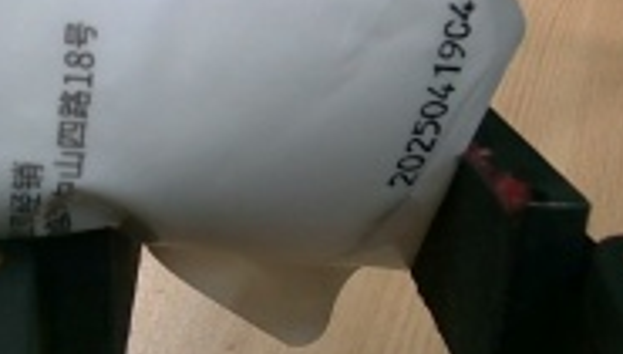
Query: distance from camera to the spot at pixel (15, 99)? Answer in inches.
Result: Roughly 2.3 inches
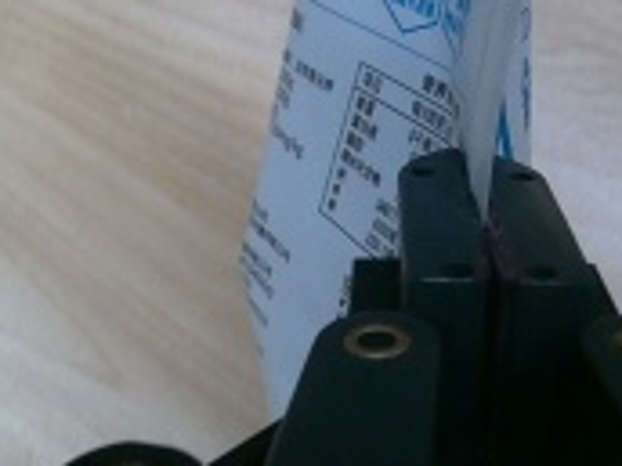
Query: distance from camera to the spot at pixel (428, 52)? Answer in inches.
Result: Roughly 4.9 inches
